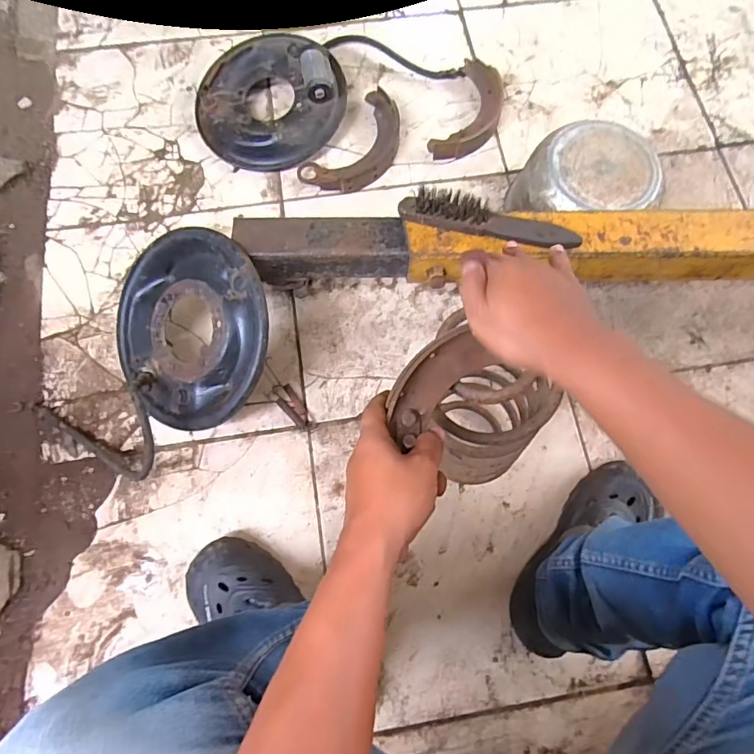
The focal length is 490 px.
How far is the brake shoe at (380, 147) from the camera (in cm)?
87.3
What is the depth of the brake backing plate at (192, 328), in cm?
68.4
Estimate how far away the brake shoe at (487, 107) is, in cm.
89.6
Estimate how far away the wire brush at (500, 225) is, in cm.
61.8
